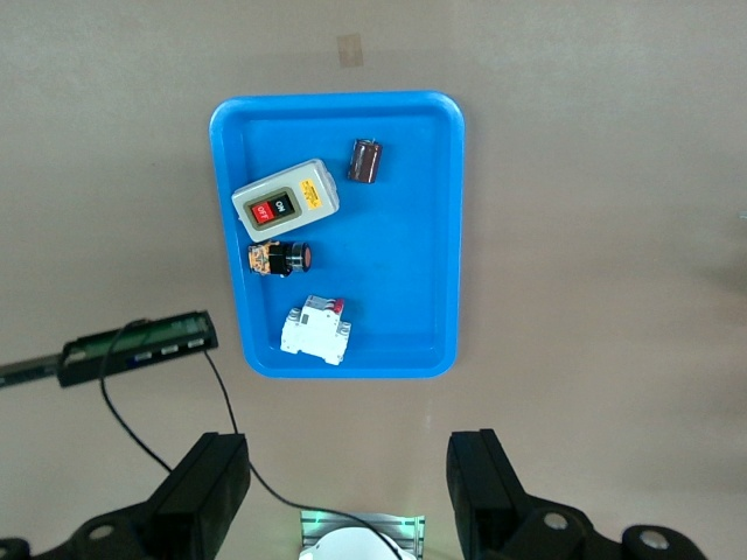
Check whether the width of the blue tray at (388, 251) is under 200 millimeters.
no
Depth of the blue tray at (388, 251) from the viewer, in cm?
53.9
